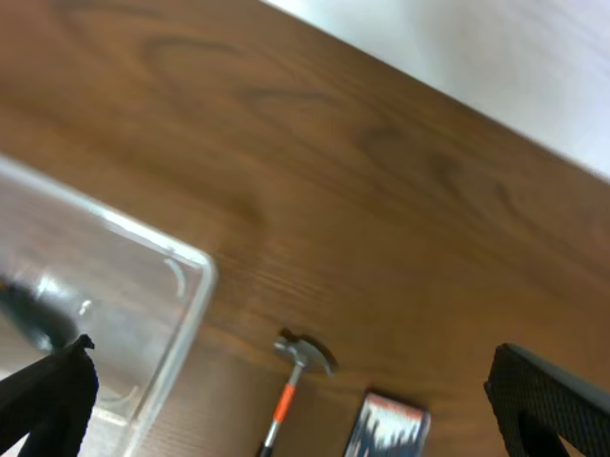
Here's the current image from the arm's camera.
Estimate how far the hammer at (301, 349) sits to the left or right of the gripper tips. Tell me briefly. Approximately 1.1 cm to the right.
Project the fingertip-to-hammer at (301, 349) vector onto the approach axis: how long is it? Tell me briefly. 24.8 cm or so.
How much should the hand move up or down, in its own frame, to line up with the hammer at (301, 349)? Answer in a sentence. Go 20.8 cm down.
